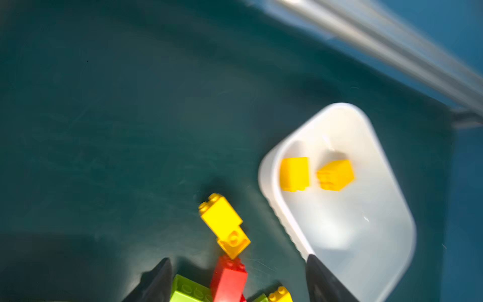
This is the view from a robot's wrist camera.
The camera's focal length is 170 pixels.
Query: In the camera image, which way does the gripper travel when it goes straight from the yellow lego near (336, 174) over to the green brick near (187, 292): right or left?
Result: left
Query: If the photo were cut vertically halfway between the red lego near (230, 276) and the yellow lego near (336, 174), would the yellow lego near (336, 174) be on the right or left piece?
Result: right
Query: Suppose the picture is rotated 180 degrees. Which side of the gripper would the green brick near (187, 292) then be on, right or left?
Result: right
